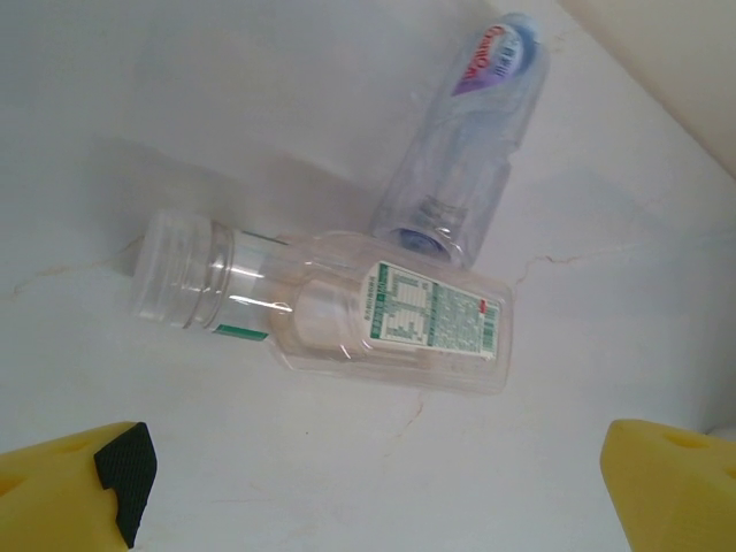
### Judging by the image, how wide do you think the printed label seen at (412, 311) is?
Around 2.8 cm

